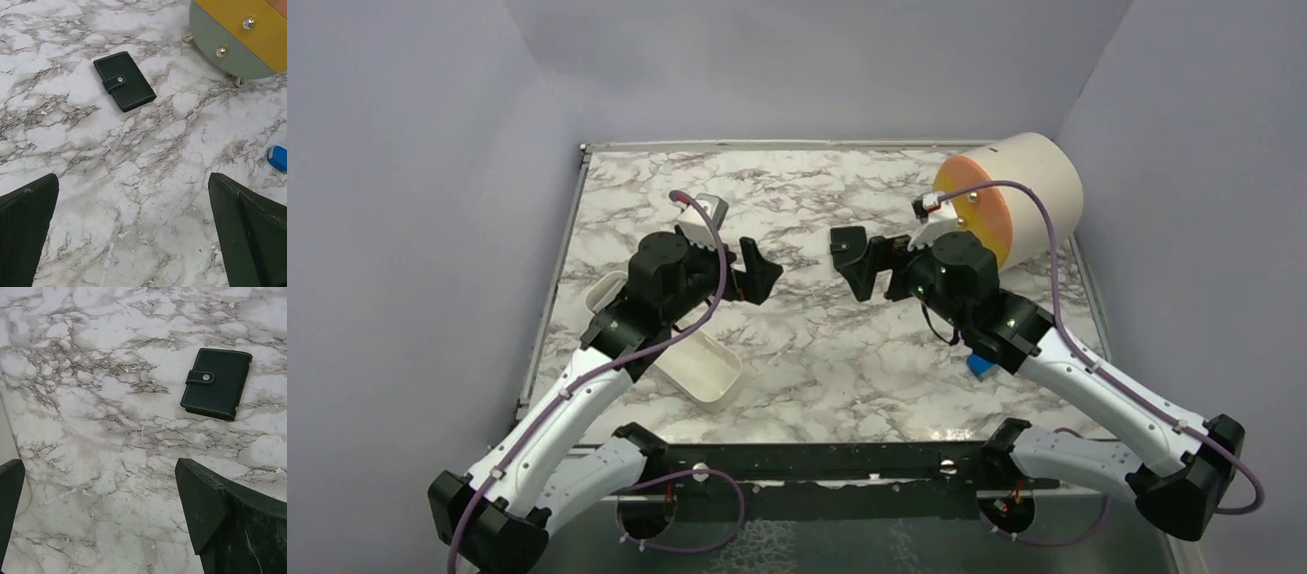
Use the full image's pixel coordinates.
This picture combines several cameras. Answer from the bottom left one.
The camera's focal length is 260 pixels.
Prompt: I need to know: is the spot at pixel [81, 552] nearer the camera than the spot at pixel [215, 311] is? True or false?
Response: True

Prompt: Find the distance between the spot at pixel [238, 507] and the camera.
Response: 8.5 cm

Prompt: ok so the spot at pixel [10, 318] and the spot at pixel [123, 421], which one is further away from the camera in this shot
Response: The spot at pixel [10, 318]

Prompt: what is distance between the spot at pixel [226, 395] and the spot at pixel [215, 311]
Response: 16.7 cm

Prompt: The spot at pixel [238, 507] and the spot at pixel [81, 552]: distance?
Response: 35.6 cm

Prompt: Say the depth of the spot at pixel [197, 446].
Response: 39.1 cm

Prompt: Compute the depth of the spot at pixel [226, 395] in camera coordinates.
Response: 38.8 cm

